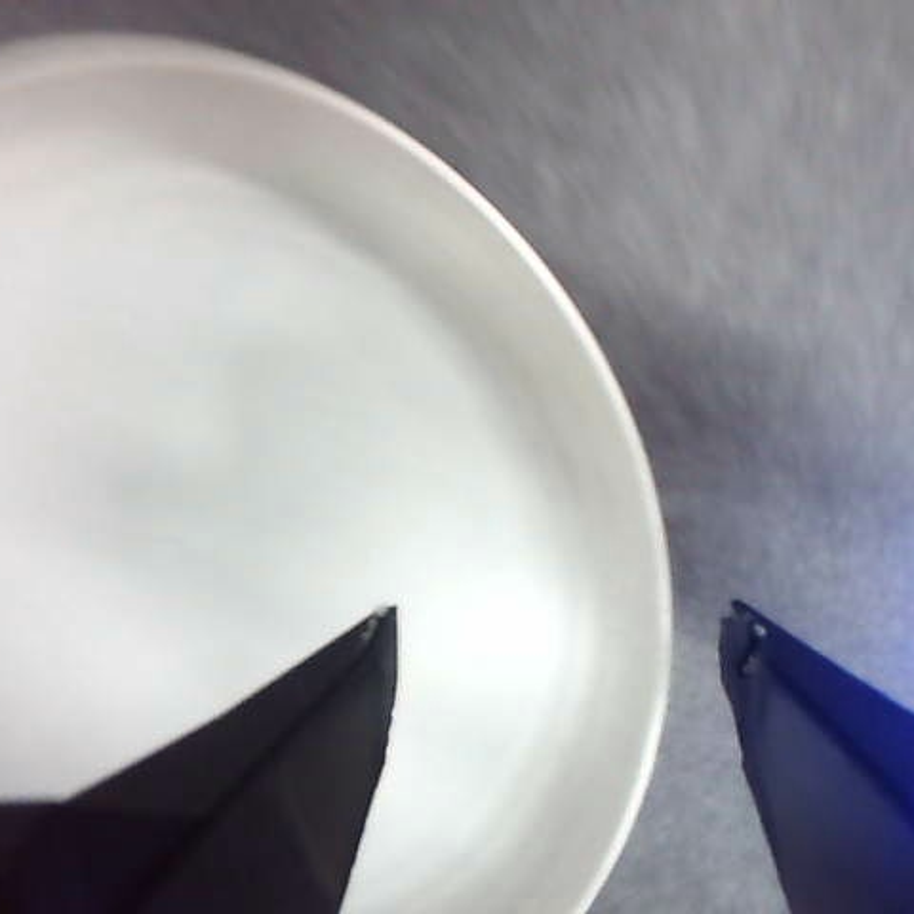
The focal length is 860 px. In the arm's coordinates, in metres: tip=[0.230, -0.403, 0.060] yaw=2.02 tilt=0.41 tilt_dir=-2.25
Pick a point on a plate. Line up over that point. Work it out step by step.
Plate: at (271, 389)
Where the gripper would land: (602, 592)
Gap right in the picture ≈ -0.074 m
Gap up in the picture ≈ 0.044 m
Picture right, in the arm's axes = (cos(yaw), sin(yaw)) = (cos(2.02), sin(2.02)) = (-0.434, 0.901)
Picture up, in the arm's axes = (-sin(yaw), cos(yaw)) = (-0.901, -0.434)
Move = gap right * picture right + gap up * picture up = -0.074 * (-0.434, 0.901) + 0.044 * (-0.901, -0.434) = (-0.008, -0.086) m
Target = tip + move = (0.230, -0.403) + (-0.008, -0.086) = (0.222, -0.489) m
Length of the move = sqrt((-0.008)^2 + (-0.086)^2) = 0.086 m
Already lined up (within 0.02 m)? 0.086 >= 0.02, so no
